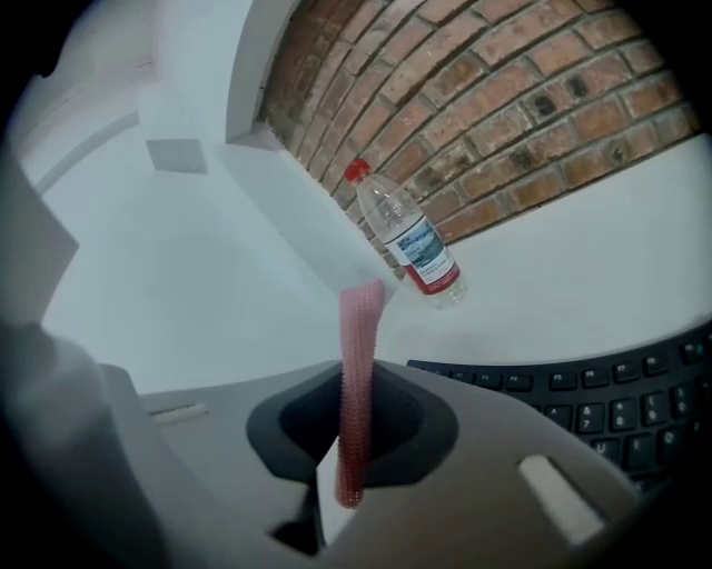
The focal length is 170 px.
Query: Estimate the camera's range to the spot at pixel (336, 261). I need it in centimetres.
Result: 46.4 cm.
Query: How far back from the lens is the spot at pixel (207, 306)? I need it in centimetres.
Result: 33.7 cm.
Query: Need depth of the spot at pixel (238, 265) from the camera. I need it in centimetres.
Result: 36.6 cm.
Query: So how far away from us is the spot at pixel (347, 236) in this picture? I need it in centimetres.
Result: 49.6 cm.
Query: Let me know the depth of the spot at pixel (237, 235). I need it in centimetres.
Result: 37.2 cm.
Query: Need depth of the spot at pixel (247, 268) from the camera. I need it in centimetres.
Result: 36.8 cm.
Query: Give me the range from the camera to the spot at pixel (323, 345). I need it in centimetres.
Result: 40.6 cm.
